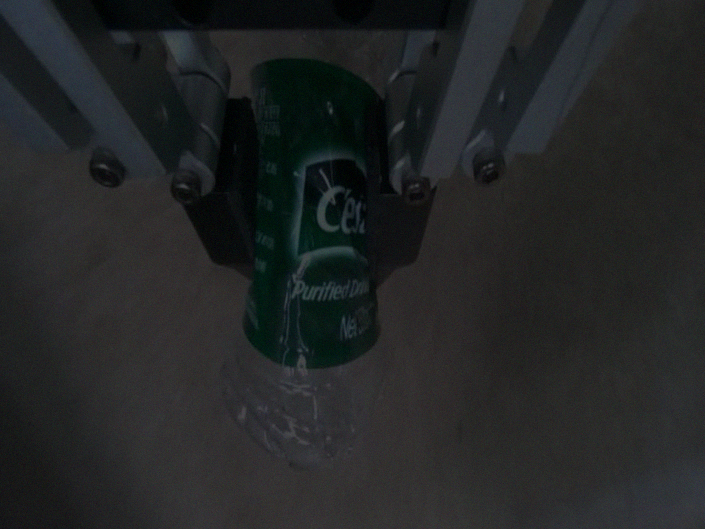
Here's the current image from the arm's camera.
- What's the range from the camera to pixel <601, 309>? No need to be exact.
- 281 mm
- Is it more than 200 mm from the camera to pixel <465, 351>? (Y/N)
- Y
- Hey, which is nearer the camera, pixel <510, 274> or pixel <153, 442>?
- pixel <510, 274>
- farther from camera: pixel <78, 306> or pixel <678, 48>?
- pixel <78, 306>
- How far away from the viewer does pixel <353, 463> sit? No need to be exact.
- 320 mm
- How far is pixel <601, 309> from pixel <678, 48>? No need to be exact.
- 147 mm
